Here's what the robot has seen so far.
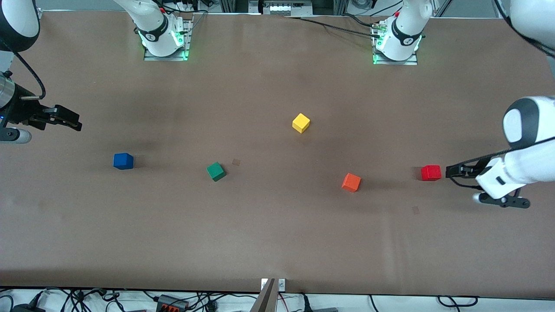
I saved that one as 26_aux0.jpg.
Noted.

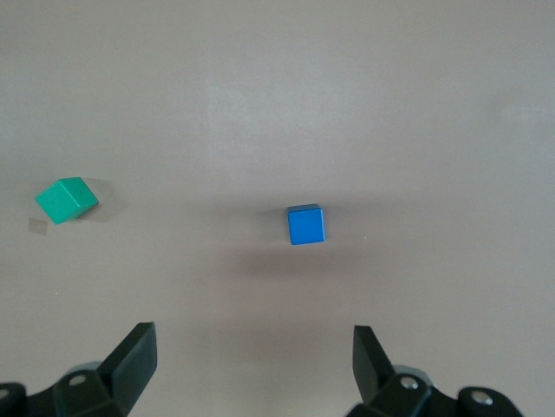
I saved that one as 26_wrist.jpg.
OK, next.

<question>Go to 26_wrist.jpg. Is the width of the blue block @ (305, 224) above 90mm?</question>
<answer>Nope</answer>
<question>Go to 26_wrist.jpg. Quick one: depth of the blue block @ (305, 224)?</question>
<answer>About 483mm</answer>
